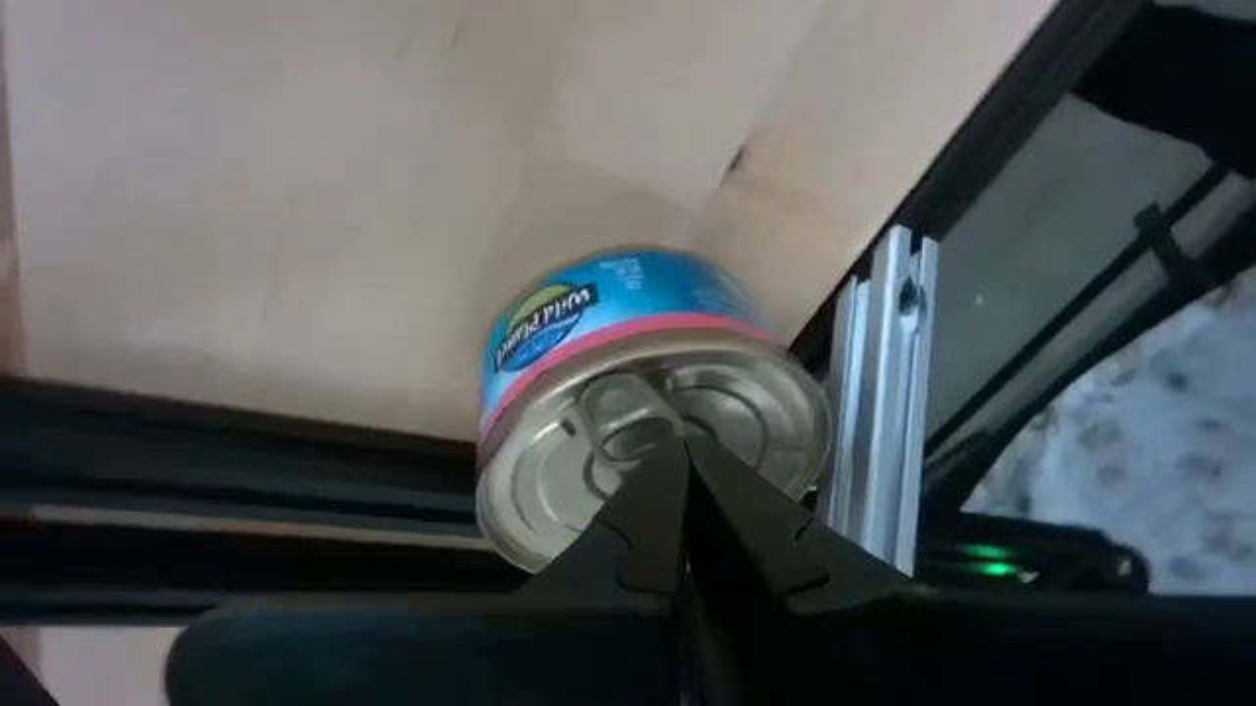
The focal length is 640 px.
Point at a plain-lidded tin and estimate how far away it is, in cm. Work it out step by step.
Position in the image: (634, 359)
Edge pixels: (481, 436), (783, 351)
Apparent size = sqrt((783 - 481)**2 + (436 - 351)**2) = 314 px
Actual size ~ 6.8 cm
Distance from the camera = focal length * actual size / apparent size = 640 * 6.8 / 314 = 13.9 cm
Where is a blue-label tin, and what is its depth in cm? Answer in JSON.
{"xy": [630, 293], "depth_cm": 14.2}
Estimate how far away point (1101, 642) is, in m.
0.035
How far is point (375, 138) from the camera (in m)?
0.128
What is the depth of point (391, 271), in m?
0.150
